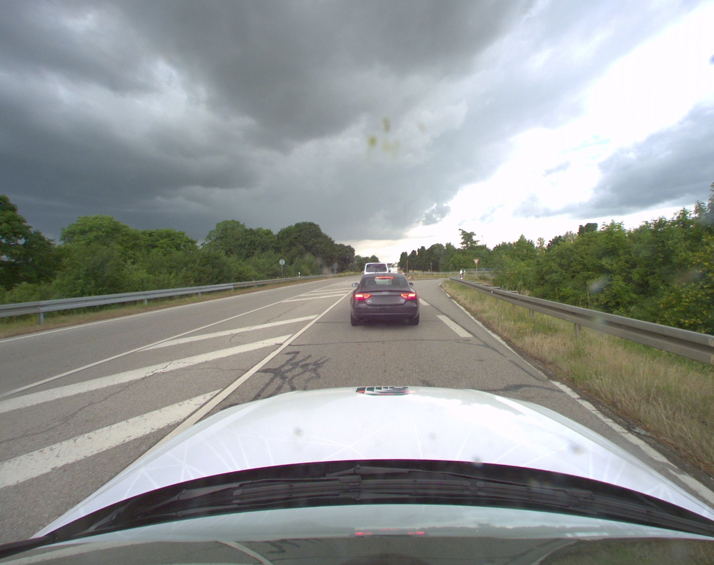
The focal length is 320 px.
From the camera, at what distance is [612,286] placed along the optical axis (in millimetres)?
17632

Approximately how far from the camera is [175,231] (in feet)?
182

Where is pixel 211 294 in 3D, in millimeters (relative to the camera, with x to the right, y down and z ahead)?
(-9706, 707, 22162)

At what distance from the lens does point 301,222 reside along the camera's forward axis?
7252cm

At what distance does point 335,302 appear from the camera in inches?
584

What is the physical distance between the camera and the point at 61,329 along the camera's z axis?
929 cm

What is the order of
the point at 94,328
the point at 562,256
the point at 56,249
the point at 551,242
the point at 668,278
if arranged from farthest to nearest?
1. the point at 551,242
2. the point at 56,249
3. the point at 562,256
4. the point at 668,278
5. the point at 94,328

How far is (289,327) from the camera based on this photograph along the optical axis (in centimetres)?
854

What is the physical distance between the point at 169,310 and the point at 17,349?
6.28 meters

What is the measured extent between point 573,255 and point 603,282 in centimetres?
502

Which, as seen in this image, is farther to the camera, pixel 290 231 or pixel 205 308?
pixel 290 231

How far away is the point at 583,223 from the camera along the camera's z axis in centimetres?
2994

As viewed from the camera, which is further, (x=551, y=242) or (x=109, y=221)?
(x=551, y=242)

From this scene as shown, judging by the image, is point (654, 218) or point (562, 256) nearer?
point (654, 218)

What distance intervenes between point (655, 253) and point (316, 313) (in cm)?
1791

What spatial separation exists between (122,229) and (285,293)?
31.9 metres

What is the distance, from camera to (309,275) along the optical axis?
49.4 m

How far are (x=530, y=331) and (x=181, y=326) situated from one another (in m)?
8.89

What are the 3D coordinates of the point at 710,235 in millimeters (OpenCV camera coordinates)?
(15781, -2057, 13096)

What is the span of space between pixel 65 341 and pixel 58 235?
42.0 m

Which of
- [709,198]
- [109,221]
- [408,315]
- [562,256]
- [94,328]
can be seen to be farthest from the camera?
[109,221]

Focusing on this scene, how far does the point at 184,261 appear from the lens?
813 inches

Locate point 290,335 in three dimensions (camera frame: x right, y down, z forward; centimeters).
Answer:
(-152, 119, 757)
